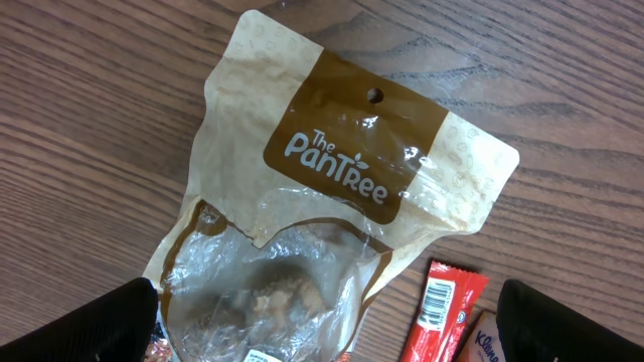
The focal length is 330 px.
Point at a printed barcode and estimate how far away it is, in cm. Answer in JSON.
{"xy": [439, 291], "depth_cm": 18.9}
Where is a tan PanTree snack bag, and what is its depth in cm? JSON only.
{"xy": [343, 172], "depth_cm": 15.4}
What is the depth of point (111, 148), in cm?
18.4
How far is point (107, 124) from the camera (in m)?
0.181
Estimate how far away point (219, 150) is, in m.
0.165
